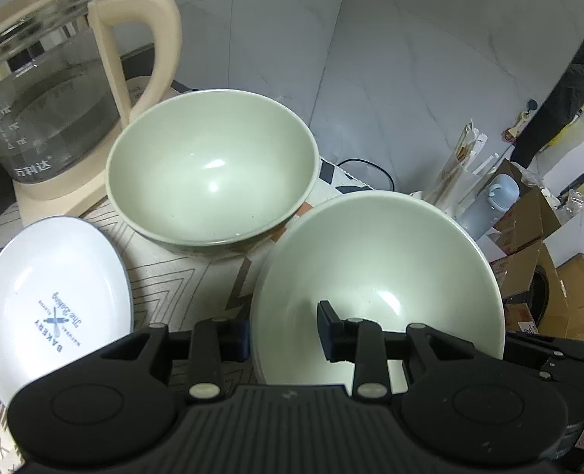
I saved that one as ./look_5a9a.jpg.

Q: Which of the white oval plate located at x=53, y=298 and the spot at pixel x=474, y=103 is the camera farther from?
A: The spot at pixel x=474, y=103
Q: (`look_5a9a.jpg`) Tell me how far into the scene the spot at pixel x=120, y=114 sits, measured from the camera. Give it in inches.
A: 8.1 inches
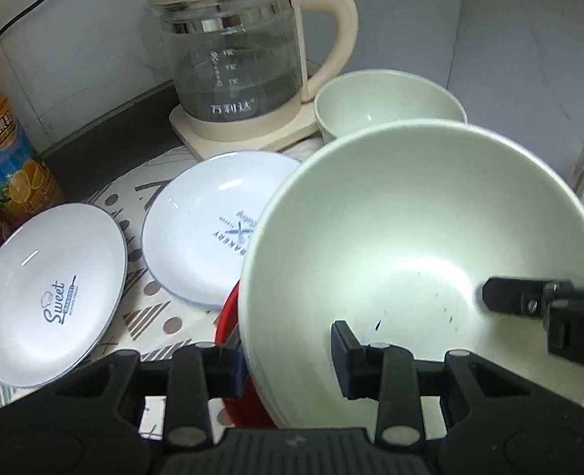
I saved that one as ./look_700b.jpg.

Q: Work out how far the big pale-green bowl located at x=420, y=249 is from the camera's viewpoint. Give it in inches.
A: 7.2 inches
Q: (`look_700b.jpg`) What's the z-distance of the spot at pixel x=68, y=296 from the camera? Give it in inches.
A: 12.2 inches
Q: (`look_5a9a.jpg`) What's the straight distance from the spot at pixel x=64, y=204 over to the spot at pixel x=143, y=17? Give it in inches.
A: 6.7 inches
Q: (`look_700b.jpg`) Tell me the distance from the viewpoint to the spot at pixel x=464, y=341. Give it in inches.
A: 6.9 inches
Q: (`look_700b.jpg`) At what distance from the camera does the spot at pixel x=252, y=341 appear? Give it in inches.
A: 4.8 inches
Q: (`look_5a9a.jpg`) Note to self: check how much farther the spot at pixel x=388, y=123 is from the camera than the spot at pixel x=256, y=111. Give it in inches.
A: 21.9 inches
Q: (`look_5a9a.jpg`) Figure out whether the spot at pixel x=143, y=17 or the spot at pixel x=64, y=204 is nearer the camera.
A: The spot at pixel x=143, y=17
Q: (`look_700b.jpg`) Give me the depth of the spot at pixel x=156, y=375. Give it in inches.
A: 3.6 inches
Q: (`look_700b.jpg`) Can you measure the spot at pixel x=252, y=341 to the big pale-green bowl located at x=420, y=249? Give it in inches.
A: 4.1 inches
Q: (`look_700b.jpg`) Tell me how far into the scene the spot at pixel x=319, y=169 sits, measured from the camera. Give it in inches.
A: 5.9 inches
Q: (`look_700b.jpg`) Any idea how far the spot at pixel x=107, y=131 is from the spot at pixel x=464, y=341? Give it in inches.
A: 17.9 inches
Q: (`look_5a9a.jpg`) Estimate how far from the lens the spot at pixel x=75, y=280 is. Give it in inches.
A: 7.3 inches
